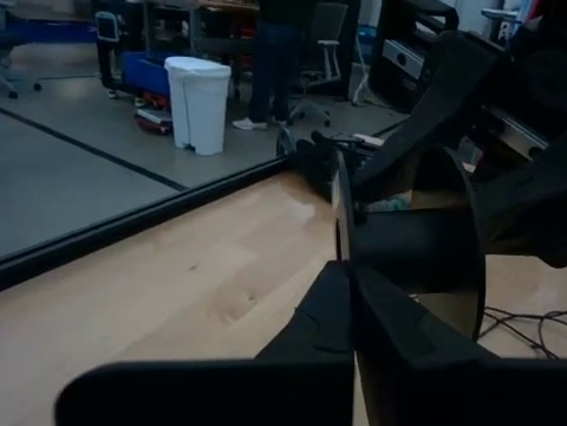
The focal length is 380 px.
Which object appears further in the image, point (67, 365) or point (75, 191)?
point (75, 191)

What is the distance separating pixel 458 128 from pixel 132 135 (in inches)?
123.45

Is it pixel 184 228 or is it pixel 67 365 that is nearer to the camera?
pixel 67 365

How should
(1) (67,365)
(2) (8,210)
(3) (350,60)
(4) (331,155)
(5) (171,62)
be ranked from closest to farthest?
(1) (67,365)
(4) (331,155)
(2) (8,210)
(5) (171,62)
(3) (350,60)

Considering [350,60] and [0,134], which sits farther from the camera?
[350,60]

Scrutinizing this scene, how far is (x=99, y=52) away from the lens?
3494 mm

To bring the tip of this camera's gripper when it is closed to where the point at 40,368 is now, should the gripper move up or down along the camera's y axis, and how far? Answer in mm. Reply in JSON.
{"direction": "down", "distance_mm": 85}

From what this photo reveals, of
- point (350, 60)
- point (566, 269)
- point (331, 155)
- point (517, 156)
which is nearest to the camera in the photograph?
point (517, 156)

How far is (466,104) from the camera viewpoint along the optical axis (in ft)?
0.48

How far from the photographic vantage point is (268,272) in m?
0.38

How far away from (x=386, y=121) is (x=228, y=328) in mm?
3837

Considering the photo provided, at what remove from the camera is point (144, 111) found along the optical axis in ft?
10.27

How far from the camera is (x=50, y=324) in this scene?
0.30 metres

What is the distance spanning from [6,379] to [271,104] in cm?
332.4

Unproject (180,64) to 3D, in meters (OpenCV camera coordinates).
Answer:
(-0.662, -0.957, 2.545)

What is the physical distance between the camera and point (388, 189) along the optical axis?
0.469ft

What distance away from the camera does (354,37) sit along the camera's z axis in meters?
3.50

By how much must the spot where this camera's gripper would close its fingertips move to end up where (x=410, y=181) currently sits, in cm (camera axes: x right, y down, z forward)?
(3.0, -3.2, 4.0)

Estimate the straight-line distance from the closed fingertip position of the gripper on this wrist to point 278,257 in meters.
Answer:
0.30

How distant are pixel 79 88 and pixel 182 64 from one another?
208.9 cm

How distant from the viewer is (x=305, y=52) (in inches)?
132.58

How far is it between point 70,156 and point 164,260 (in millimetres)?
2499

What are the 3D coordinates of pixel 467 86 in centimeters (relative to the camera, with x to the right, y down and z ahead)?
(7.2, -4.9, 14.4)

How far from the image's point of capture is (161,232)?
43.3 centimetres

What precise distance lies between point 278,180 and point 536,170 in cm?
47.6

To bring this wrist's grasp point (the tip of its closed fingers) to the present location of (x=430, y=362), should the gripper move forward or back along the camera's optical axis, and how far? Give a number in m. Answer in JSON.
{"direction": "back", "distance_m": 0.052}

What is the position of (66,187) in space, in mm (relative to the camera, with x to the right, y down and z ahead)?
(-1162, -136, 2170)
